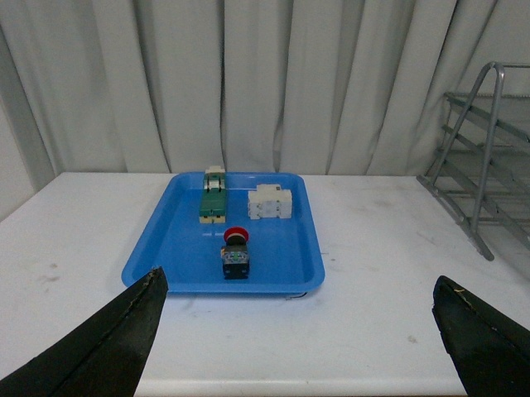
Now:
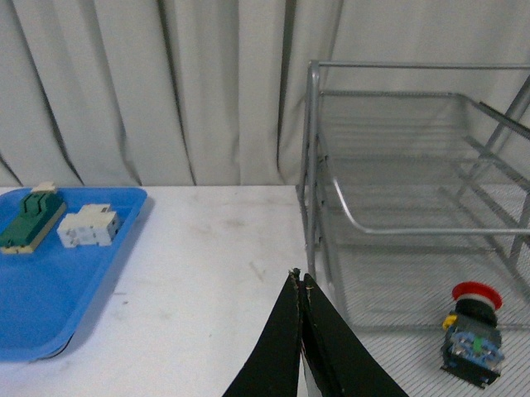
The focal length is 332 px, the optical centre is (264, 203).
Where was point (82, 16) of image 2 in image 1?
[133, 21]
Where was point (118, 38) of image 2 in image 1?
[161, 40]
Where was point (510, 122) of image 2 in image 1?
[483, 113]
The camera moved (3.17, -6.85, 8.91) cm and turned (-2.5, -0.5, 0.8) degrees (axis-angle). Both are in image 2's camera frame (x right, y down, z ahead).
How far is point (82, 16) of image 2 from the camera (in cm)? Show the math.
Match in image 1: (133, 21)
Lens distortion: small
Without the rotation = (133, 21) rotated by (2.5, 0.5, -0.8) degrees = (130, 4)
Parallax in x = 130 - 82 = 48 px
Pixels from centre = 130 - 264 = -134 px
Depth = (focal length * move right - pixels from centre * move ahead) / parallax = (332 * 3.17 - (-134) * 8.91) / 48 = (1052.44 - (-1193.94)) / 48 = 2246.38 / 48 = 46.8 cm
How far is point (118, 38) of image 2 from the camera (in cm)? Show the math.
Match in image 1: (161, 40)
Lens distortion: small
Without the rotation = (161, 40) rotated by (2.5, 0.5, -0.8) degrees = (159, 24)
Parallax in x = 159 - 118 = 41 px
Pixels from centre = 159 - 264 = -105 px
Depth = (focal length * move right - pixels from centre * move ahead) / parallax = (332 * 3.17 - (-105) * 8.91) / 41 = (1052.44 - (-935.55)) / 41 = 1987.99 / 41 = 48.5 cm
